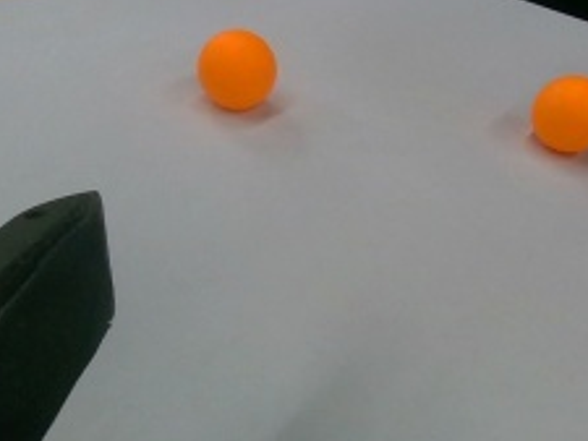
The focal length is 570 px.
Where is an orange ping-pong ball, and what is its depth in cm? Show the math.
Position in the image: (571, 108)
Edge pixels: (573, 74), (573, 152)
Span in pixels = 152 - 74 = 78 px
Real span ≈ 4.0 cm
Depth = focal length · real span / span in pixels = 570 · 4.0 / 78 = 29.2 cm
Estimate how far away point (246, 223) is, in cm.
22.7
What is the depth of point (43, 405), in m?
0.068
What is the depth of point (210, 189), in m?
0.240
